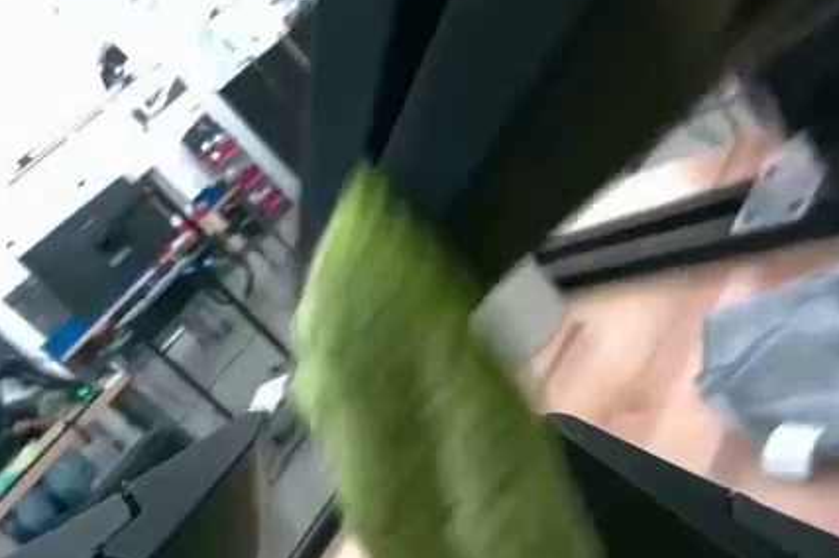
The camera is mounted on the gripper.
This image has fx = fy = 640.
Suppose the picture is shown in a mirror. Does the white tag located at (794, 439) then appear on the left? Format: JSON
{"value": "yes"}

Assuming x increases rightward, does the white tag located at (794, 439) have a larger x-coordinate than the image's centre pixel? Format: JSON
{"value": "yes"}

